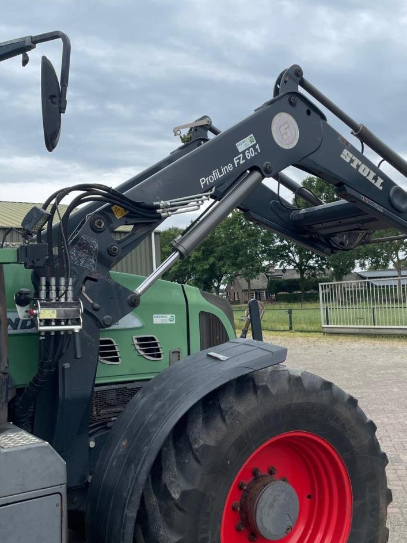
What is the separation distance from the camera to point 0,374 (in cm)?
266

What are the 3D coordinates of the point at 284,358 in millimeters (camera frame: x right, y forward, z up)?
(401, 3039, -434)

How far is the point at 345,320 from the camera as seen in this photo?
20.1m

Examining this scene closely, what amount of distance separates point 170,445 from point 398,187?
107 inches

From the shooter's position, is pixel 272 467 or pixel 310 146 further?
pixel 310 146

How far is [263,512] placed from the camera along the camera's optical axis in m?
2.86

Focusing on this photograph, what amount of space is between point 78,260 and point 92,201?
0.30 m

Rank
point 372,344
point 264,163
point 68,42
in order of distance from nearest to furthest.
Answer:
point 68,42, point 264,163, point 372,344

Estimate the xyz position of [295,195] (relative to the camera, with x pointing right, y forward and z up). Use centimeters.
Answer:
(76, 509, 63)

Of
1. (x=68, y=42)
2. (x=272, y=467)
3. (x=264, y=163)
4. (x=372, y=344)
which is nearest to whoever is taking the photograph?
(x=68, y=42)

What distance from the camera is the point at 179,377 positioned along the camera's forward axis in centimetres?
289

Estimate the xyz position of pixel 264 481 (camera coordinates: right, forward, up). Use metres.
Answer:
(0.29, 2.93, -1.01)

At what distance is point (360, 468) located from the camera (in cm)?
314

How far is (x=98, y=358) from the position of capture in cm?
317

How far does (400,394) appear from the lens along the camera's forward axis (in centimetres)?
977

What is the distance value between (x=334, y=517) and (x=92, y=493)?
129 centimetres

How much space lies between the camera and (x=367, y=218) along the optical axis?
4.53m

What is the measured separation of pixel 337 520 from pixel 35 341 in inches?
72.0

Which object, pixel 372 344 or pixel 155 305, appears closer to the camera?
pixel 155 305

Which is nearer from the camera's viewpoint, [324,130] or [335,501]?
[335,501]

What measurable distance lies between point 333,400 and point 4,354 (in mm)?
1593

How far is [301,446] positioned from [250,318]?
1127 millimetres

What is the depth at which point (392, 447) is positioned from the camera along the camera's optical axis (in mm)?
6641
